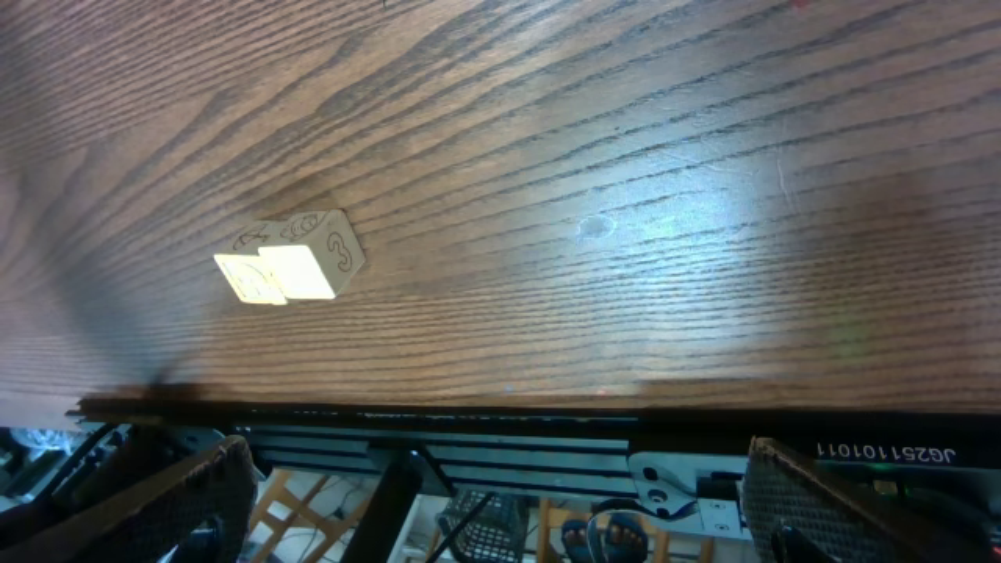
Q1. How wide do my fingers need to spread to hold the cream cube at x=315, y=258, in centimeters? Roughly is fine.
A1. 4 cm

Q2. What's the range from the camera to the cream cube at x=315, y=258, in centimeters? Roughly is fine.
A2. 22 cm

